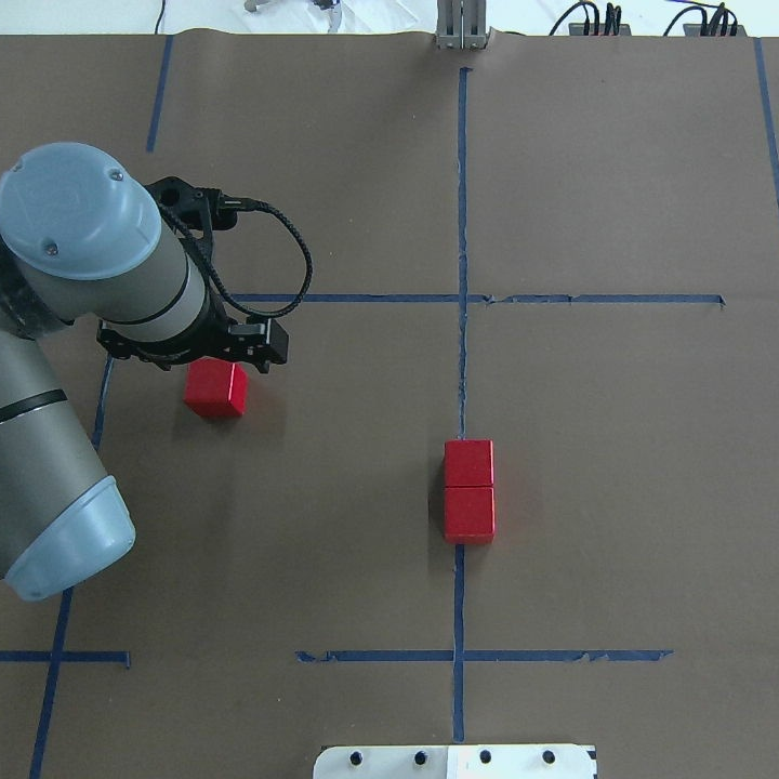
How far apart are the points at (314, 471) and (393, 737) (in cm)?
28.0
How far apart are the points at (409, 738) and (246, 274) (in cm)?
54.7
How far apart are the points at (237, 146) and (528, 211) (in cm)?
38.4
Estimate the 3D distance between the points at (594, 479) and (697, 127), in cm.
49.6
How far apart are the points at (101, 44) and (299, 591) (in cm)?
79.4
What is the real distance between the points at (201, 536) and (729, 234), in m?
0.71
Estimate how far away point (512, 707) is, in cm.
74.0
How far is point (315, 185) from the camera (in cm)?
95.0
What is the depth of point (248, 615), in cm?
76.8
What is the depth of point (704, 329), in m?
0.89
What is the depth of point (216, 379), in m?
0.80
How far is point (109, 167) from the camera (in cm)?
42.4
